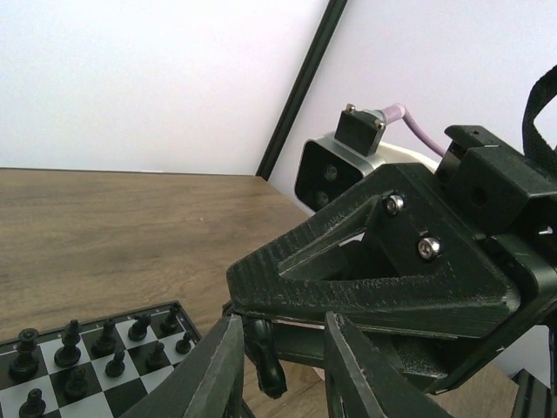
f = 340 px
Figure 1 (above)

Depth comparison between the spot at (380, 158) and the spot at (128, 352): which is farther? the spot at (128, 352)
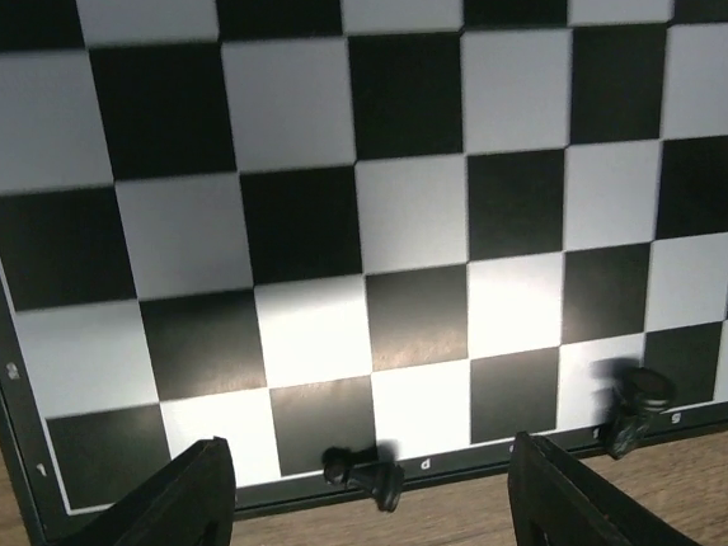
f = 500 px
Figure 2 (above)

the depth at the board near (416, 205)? 14.3 cm
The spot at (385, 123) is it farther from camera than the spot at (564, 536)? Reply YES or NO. YES
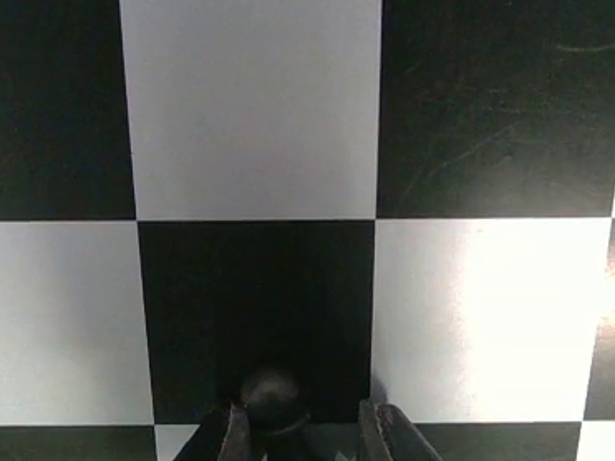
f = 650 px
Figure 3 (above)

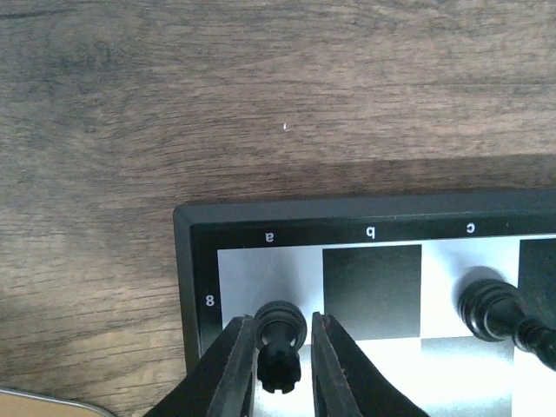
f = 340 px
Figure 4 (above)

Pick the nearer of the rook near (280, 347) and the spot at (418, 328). the rook near (280, 347)
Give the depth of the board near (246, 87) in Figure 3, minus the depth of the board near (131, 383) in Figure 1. -21.5 cm
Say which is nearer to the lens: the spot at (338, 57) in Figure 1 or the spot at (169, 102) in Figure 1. the spot at (169, 102) in Figure 1
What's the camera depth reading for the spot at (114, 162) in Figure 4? 11.9 cm
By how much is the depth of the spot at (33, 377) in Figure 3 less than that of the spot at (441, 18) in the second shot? 3.9 cm
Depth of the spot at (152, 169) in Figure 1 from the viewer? 73.4 cm
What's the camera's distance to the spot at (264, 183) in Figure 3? 8.5 cm
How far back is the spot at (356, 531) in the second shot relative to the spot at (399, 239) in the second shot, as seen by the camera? 4.2 cm
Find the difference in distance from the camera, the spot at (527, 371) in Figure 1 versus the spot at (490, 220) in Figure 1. 50.1 cm
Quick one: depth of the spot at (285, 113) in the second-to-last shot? 8.2 cm
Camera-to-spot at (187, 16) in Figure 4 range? 11.4 cm
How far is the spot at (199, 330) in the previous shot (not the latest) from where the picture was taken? 9.1 cm
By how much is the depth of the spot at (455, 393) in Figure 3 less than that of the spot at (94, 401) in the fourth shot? 3.4 cm
